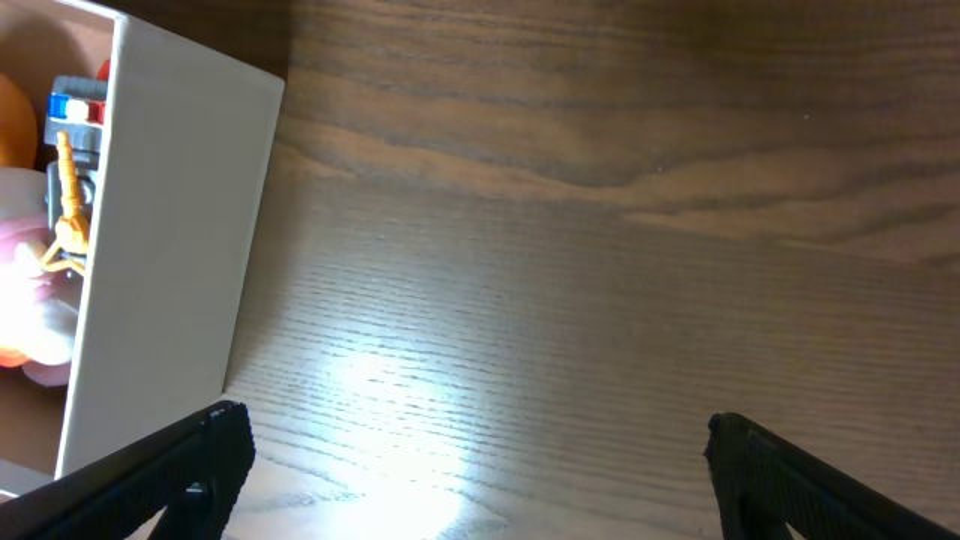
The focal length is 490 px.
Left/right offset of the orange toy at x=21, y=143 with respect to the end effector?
left 23.3 centimetres
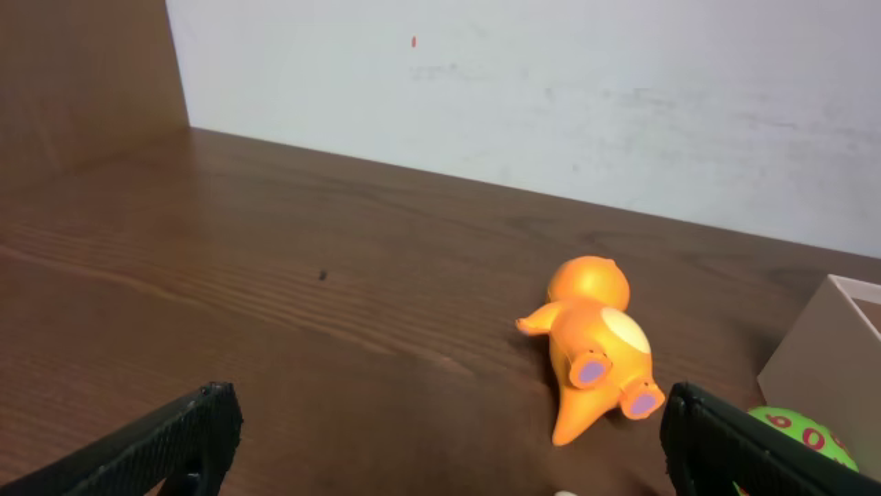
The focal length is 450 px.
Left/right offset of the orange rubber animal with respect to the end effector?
right 9.5 centimetres
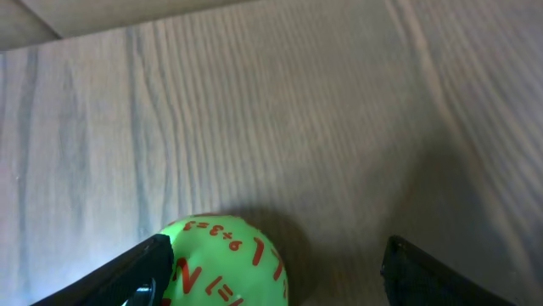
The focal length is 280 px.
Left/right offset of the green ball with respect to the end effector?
left 1.4 centimetres
